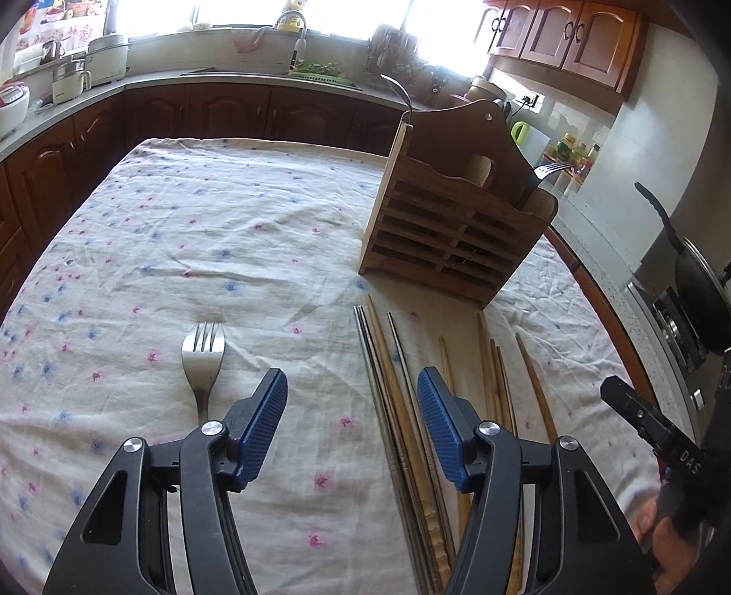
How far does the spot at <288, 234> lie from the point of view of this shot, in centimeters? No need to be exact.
about 27 centimeters
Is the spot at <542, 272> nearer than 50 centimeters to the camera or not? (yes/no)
yes
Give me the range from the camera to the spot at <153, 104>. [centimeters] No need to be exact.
about 77 centimeters
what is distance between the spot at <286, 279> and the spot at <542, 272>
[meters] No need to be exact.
about 0.39 meters
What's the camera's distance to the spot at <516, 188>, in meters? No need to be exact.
about 0.24 meters
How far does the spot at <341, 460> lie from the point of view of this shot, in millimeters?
about 151 millimeters
